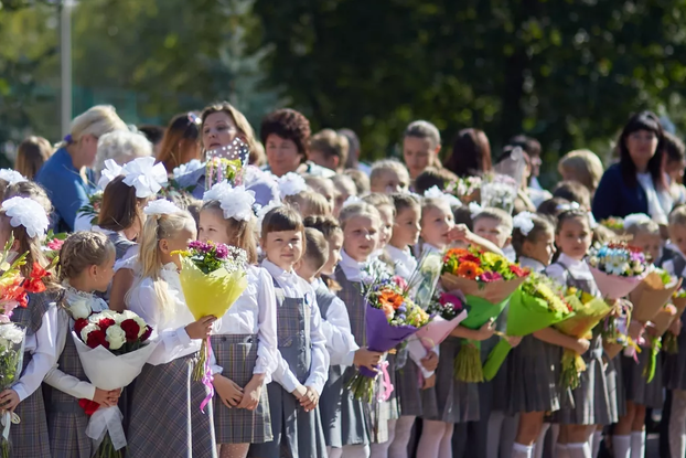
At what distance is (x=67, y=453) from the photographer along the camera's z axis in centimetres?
1602

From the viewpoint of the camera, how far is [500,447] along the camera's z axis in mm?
22726

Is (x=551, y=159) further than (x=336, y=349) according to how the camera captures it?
Yes

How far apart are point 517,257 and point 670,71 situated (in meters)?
27.4

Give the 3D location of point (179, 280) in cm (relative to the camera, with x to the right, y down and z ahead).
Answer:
(-84, 27, 1615)

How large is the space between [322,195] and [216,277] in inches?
143

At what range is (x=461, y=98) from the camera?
5136 cm

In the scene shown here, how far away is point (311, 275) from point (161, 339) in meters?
2.06

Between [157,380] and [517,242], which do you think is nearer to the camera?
[157,380]

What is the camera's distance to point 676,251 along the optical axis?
2294 centimetres

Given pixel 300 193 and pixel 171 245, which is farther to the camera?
pixel 300 193

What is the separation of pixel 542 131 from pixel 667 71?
2239 mm

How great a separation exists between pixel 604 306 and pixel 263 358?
460cm

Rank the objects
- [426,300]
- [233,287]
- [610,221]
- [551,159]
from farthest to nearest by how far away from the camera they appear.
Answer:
[551,159]
[610,221]
[426,300]
[233,287]

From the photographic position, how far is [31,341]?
51.7 feet

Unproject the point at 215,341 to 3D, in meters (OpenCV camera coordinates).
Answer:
(-0.67, 0.59, 16.67)

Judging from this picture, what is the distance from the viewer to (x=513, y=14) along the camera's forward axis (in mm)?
48376

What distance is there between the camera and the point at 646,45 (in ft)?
153

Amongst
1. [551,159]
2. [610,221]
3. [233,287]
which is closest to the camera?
[233,287]

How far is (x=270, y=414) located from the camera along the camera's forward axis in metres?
17.1

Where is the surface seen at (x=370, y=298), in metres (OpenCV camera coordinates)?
(0.16, 0.41, 18.43)

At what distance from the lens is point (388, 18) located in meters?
50.0

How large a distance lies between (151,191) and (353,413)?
6.56 feet
